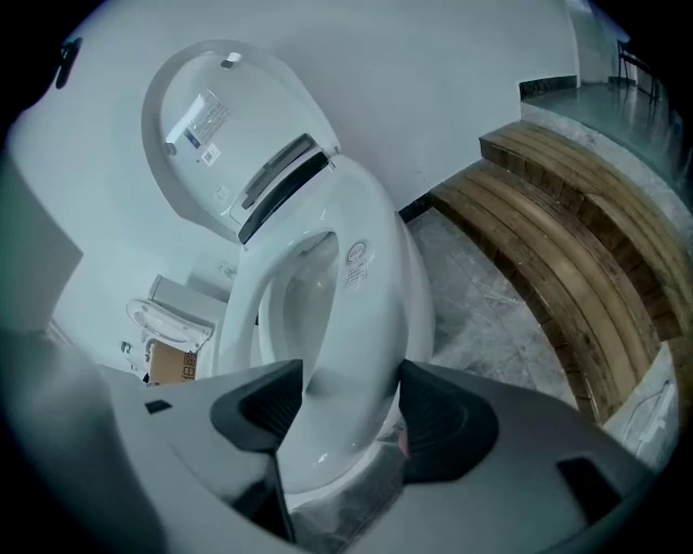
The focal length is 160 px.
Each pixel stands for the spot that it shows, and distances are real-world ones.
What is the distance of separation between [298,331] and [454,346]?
1.528 feet

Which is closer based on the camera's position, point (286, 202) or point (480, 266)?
point (286, 202)

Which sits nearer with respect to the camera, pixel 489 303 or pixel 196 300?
pixel 489 303

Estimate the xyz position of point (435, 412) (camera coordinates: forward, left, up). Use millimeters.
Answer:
(53, -36, -56)

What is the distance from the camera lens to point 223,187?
1.112 ft

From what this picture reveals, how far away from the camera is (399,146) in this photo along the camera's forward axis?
0.476 metres

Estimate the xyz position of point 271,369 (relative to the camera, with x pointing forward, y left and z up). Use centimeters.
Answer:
(7.0, 3.8, -4.3)

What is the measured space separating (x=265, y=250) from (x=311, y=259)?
119mm

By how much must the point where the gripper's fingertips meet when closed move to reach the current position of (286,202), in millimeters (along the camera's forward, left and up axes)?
(212, 127, 220)

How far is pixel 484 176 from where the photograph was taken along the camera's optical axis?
1.600 feet

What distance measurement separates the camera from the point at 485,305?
0.430 metres

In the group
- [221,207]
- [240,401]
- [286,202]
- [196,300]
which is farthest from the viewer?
[196,300]

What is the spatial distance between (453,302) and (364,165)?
1.873ft

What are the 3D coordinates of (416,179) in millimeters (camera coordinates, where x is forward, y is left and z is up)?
(584, -276, 420)

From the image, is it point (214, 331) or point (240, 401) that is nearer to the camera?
point (240, 401)

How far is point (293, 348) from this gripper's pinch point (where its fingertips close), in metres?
0.282

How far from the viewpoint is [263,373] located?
0.208 ft

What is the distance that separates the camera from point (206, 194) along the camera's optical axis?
33.6cm

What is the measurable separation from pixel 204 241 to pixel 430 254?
0.938m

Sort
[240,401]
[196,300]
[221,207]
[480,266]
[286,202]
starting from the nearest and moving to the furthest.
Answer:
[240,401] < [286,202] < [221,207] < [480,266] < [196,300]

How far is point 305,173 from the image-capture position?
29.9 cm

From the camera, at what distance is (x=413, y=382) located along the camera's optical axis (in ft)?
0.235

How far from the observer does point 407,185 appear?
599mm

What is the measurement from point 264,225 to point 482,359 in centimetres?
69.3

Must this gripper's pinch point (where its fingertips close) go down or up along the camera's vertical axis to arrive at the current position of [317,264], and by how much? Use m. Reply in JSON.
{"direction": "up", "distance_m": 0.098}

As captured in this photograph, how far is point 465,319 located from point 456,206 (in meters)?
0.413

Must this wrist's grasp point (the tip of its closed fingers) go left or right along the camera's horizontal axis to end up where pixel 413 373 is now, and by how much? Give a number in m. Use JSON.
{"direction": "right", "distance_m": 0.039}
